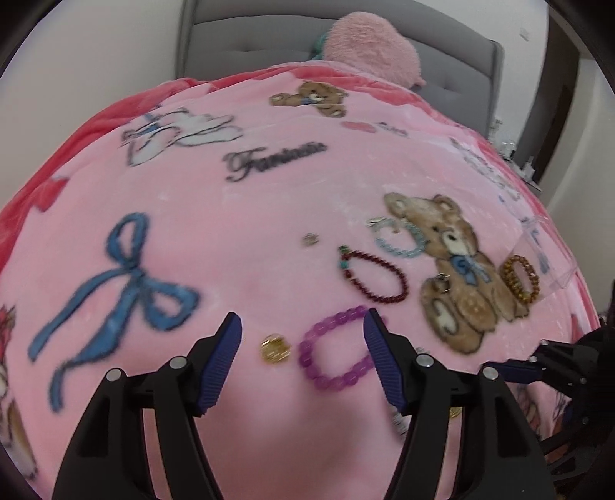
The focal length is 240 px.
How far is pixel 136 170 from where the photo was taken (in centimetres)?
24.1

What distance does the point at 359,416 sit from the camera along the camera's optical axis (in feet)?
0.400

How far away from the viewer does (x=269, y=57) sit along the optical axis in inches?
27.09

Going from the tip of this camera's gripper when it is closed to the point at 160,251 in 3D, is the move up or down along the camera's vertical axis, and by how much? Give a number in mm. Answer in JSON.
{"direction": "up", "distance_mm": 41}

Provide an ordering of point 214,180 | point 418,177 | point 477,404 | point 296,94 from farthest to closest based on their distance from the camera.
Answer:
point 296,94 > point 418,177 > point 214,180 > point 477,404

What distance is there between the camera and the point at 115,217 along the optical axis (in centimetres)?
18.7

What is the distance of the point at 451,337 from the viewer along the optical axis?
0.167 m

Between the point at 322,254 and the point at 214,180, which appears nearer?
the point at 322,254

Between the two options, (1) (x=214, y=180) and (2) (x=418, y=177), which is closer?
(1) (x=214, y=180)

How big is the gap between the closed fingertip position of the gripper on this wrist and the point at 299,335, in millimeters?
35

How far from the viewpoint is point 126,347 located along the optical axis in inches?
4.60

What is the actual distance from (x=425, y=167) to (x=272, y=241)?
0.327 meters

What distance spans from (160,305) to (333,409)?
0.138 metres

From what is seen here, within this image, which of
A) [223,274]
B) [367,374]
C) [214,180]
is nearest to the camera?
[367,374]

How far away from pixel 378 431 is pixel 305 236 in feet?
0.571

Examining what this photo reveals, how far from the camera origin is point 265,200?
0.244m

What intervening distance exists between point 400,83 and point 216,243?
927 millimetres

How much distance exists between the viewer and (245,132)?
0.330 m

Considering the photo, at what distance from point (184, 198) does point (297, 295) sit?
0.518ft

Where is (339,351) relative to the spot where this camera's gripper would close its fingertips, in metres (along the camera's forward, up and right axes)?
(0.025, -0.030, 0.025)

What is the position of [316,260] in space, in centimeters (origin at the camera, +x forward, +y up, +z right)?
(20.7, -0.2, 1.1)

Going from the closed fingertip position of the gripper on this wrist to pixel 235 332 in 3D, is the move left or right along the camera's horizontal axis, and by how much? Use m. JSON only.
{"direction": "left", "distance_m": 0.033}

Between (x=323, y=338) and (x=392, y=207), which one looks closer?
(x=323, y=338)

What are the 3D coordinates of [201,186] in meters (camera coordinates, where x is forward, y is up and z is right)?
(0.239, 0.081, -0.115)

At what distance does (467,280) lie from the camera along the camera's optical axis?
0.209 m

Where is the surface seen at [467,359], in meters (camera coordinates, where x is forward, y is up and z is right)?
(0.154, -0.087, 0.141)

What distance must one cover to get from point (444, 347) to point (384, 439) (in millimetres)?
92
